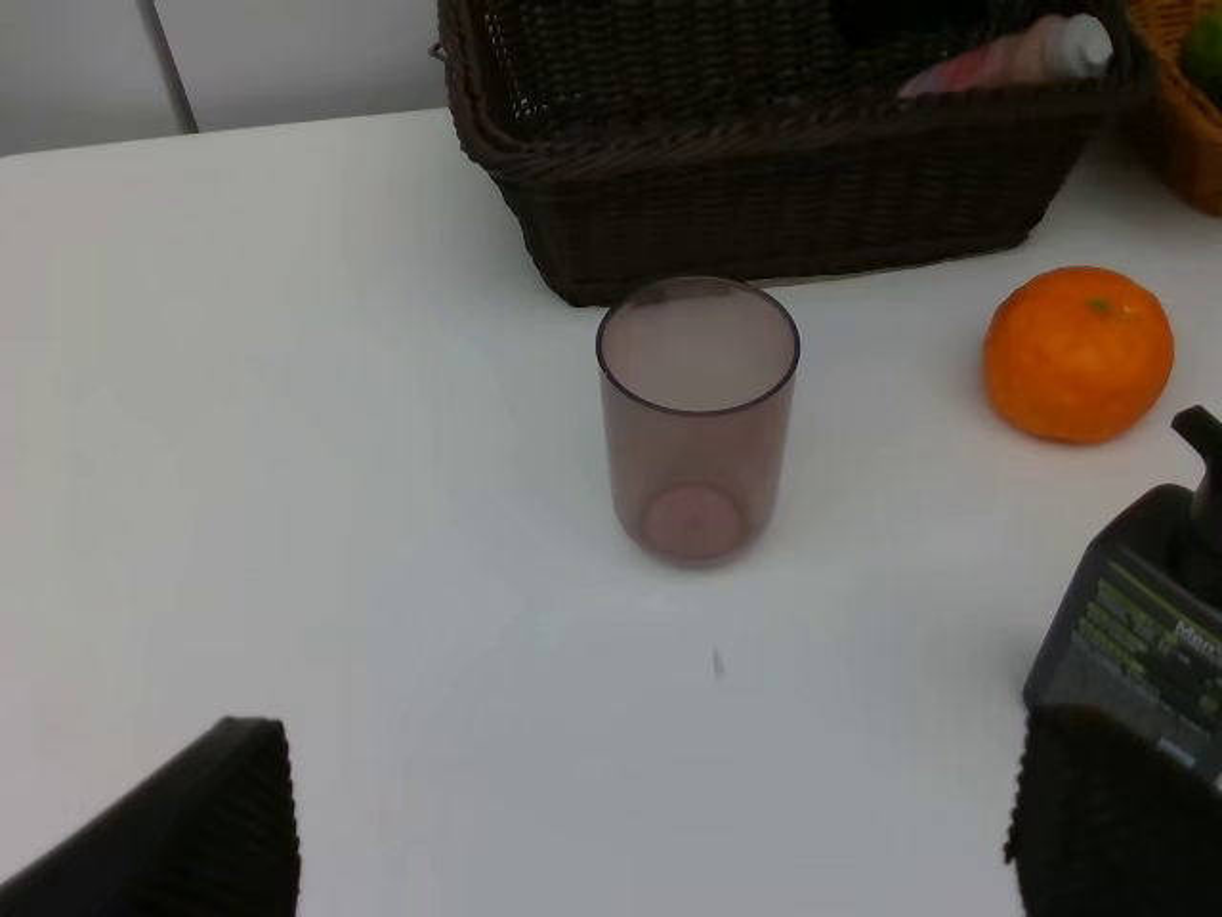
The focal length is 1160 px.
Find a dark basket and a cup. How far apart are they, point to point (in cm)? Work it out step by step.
Dark basket: at (659, 138), depth ≈ 46.6 cm
Cup: at (697, 352), depth ≈ 42.8 cm
Difference across the image ≈ 9.0 cm
Depth difference = 46.6 − 42.8 = 3.8 cm
Distance = √(difference across the image² + depth difference²) = √(9.0² + 3.8²) = 9.8 cm
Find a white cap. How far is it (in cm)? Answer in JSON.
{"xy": [1079, 48], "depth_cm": 51.3}
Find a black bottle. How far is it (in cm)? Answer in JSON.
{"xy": [1131, 648], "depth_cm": 34.7}
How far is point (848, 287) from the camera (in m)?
0.560
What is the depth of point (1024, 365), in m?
0.472
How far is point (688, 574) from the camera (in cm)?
45.5
